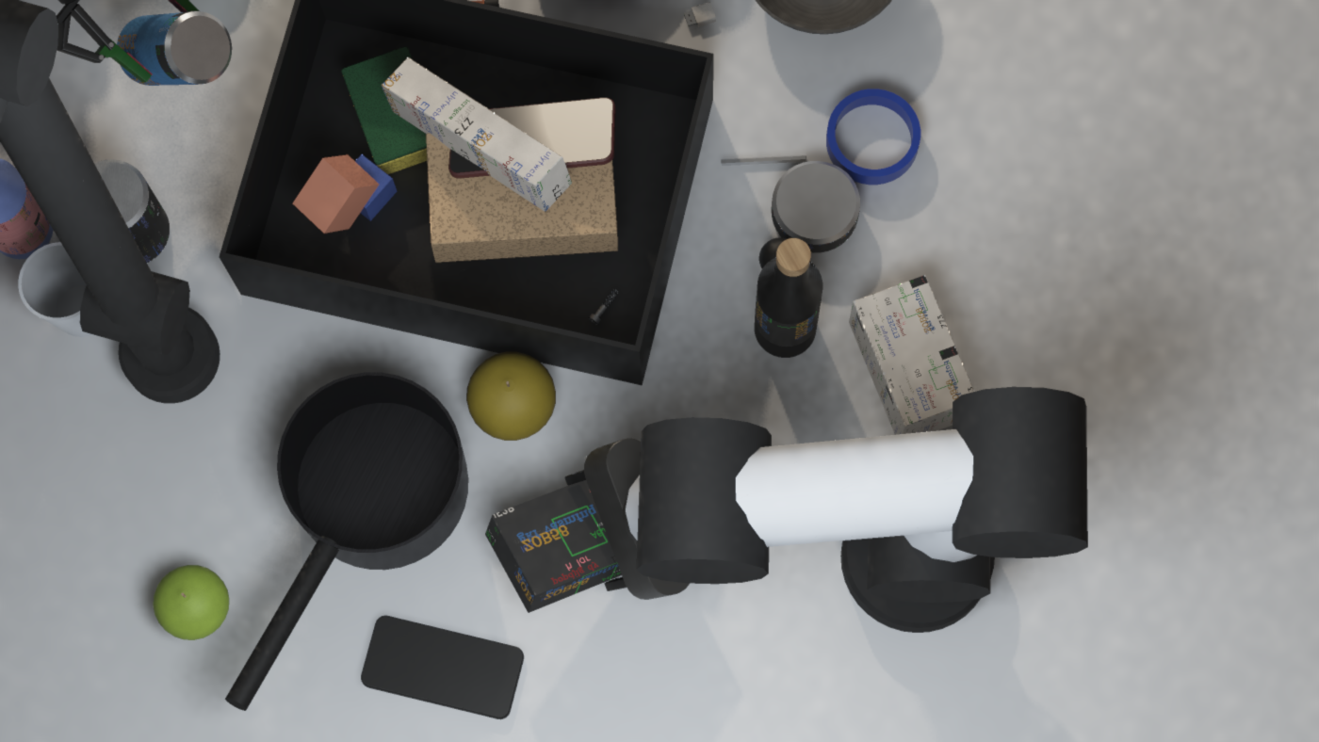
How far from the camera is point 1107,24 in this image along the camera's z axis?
2575mm

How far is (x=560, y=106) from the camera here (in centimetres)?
244.5

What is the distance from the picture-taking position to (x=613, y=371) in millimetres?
2458

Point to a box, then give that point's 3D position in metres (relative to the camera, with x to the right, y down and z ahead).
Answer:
[910,356], at (0.234, -0.014, 2.413)

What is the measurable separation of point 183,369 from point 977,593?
2.552 ft

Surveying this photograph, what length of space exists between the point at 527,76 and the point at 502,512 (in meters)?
0.478

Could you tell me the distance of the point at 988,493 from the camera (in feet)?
6.682

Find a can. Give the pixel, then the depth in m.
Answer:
(177, 47), 2.344 m

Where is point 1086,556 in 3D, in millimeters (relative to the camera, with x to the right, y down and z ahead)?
(401, 175, 2434)

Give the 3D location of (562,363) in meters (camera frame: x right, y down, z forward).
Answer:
(-0.092, -0.007, 2.476)

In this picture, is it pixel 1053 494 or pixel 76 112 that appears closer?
pixel 1053 494

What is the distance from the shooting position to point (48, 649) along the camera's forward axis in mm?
2426

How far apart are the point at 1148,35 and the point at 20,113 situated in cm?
118.7

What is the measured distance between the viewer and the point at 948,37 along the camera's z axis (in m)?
2.574

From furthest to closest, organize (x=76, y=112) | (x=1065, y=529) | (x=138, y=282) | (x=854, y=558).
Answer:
(x=76, y=112)
(x=854, y=558)
(x=138, y=282)
(x=1065, y=529)

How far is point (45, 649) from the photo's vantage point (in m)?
2.426

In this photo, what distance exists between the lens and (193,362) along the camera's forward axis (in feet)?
8.073

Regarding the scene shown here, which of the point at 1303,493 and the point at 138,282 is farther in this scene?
the point at 1303,493

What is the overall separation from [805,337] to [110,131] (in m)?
0.719
